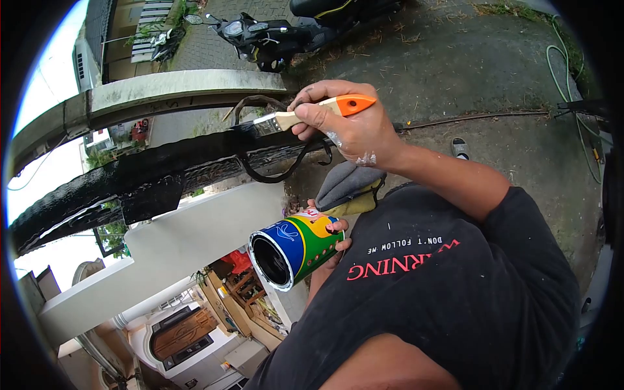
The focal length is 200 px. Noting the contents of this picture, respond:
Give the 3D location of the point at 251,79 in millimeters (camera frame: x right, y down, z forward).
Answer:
(-509, -982, 1377)

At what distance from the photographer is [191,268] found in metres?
1.287

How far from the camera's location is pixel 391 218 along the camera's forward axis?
0.303 m

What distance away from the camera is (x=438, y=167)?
19.8 centimetres

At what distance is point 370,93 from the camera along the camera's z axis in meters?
0.168

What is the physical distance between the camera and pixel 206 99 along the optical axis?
1.201 m

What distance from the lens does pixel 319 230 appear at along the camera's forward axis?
297mm

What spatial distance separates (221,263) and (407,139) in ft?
7.511

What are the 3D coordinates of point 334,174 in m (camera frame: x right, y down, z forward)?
(0.039, -0.045, 0.367)

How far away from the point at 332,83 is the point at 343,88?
0.011m

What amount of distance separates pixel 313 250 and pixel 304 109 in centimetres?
18.7

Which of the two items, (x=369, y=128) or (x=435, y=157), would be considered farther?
(x=435, y=157)

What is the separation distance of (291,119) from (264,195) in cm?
149.2

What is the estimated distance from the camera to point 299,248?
0.264m

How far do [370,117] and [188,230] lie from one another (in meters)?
1.447

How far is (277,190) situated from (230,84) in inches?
38.11

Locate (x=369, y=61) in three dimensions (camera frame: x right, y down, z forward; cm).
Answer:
(46.3, -112.4, 131.3)

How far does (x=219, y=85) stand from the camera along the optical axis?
1.170 m

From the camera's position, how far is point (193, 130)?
153.57 inches
